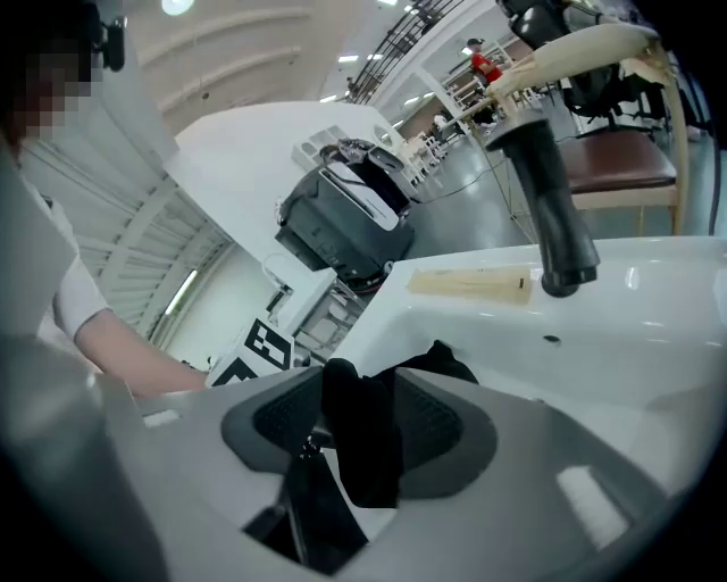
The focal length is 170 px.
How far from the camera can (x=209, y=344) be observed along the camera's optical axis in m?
3.167

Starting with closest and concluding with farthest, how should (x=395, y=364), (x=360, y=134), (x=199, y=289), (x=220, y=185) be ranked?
(x=395, y=364), (x=220, y=185), (x=360, y=134), (x=199, y=289)

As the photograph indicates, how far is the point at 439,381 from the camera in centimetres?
7.2

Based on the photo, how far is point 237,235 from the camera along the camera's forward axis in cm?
153.2

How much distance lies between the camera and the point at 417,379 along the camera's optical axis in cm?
7.8

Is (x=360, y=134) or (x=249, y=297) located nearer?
(x=360, y=134)

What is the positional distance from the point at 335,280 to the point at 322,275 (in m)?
0.101

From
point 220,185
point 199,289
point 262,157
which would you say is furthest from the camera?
point 199,289

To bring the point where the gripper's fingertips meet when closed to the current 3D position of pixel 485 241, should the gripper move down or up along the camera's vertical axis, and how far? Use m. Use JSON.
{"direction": "up", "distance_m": 0.339}

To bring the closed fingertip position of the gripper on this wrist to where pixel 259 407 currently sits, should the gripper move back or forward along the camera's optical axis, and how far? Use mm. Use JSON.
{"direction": "back", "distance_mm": 57}

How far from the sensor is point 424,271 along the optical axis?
0.330m

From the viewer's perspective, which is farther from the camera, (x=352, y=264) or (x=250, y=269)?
(x=250, y=269)

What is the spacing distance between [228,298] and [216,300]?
1.060 feet

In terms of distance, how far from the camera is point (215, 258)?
3578mm

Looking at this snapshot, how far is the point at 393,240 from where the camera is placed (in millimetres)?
1453

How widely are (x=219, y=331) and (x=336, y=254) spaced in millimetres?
3881

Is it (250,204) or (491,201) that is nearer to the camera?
(491,201)

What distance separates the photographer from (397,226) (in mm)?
1500

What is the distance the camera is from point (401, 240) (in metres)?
1.495

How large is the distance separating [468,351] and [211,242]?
5.000 m

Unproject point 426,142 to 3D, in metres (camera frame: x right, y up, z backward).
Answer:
(1.615, 3.390, -3.253)

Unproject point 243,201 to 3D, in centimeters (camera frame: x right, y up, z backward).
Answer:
(-134.6, 97.0, -167.7)

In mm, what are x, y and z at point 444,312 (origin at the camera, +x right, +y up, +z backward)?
(134, -43, -251)

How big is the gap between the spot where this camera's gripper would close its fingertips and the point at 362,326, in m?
0.281

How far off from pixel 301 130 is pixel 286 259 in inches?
99.30

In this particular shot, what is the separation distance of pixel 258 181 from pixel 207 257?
9.978 ft

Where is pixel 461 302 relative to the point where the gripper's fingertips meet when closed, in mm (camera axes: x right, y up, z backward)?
(158, 26, -124)
